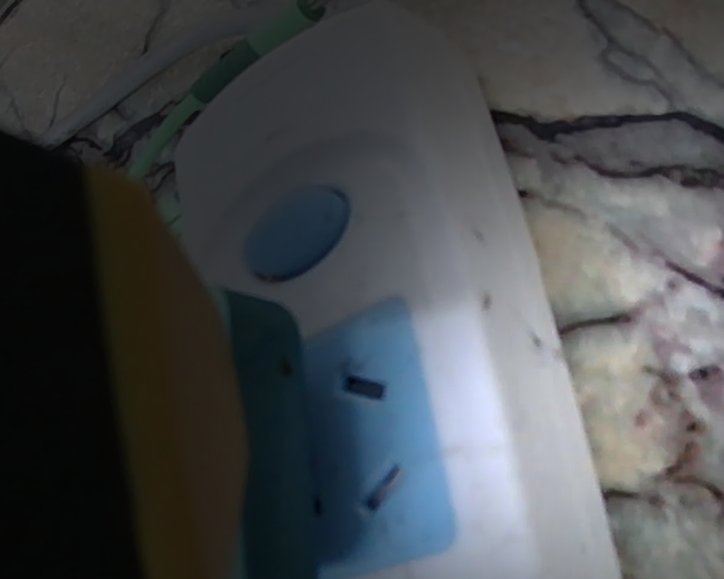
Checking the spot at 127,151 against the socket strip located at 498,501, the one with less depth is the socket strip located at 498,501.
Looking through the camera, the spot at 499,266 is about 10.8 cm away.
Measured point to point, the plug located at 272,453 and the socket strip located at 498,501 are 2.7 cm apart.
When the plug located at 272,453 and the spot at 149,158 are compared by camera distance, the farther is the spot at 149,158.
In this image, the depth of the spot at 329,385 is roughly 10.7 cm.
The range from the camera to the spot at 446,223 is 10.5 cm.
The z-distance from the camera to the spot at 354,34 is 12.3 cm.
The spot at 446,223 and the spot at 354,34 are 3.8 cm apart.
